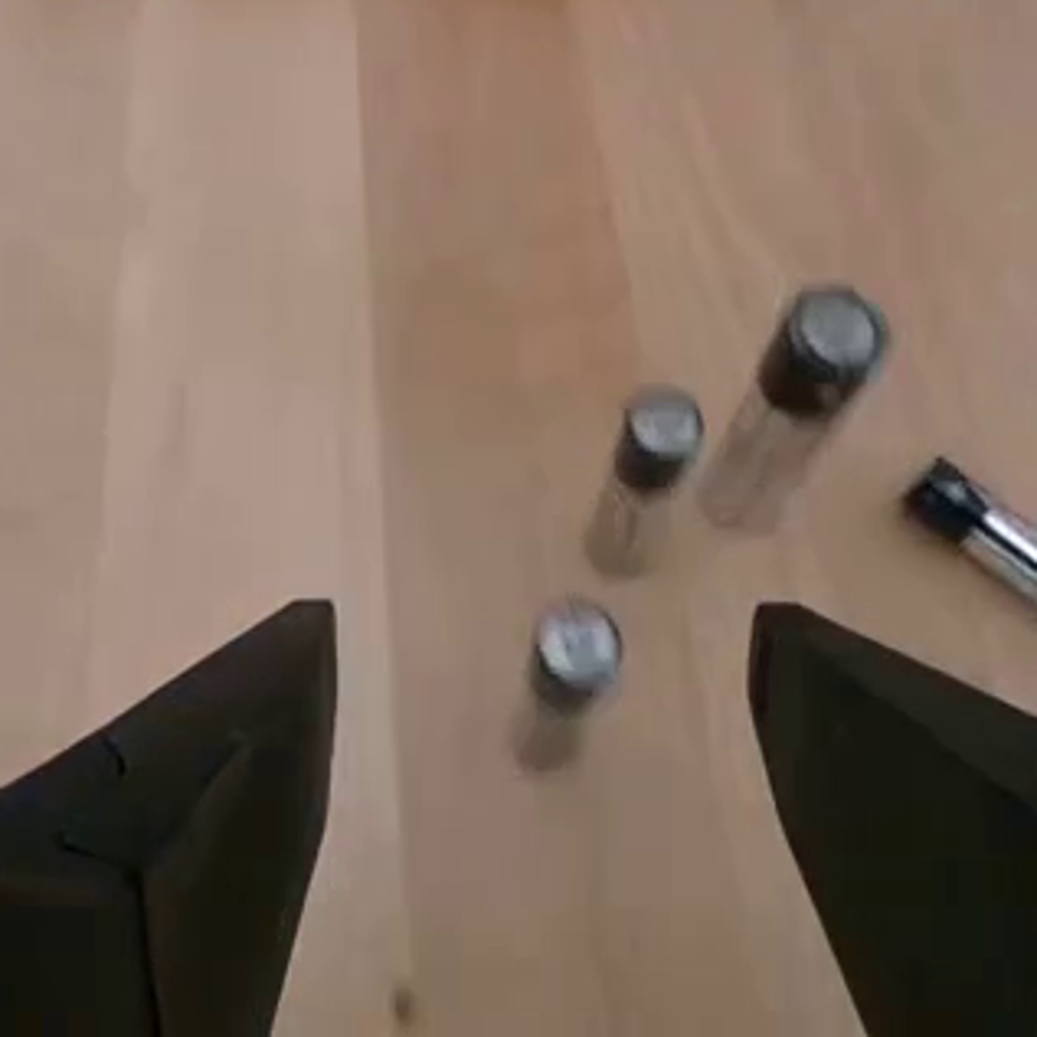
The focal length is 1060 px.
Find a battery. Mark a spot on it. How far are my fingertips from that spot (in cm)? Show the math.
Where the fingertips would meet: at (568, 644), depth ≈ 11.0 cm
Battery: at (829, 345), depth ≈ 13.8 cm
Ahead = object depth - fingertip depth = 13.8 - 11.0 = 2.8 cm
Right of the fingertips ≈ 3.7 cm
Down from the fingertips ≈ -3.4 cm
Distance = sqrt(ahead^2 + right^2 + down^2) = sqrt(2.8^2 + 3.7^2 + (-3.4)^2) = 5.8 cm
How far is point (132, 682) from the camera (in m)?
0.163
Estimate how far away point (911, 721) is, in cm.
7.6
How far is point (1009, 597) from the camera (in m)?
0.174
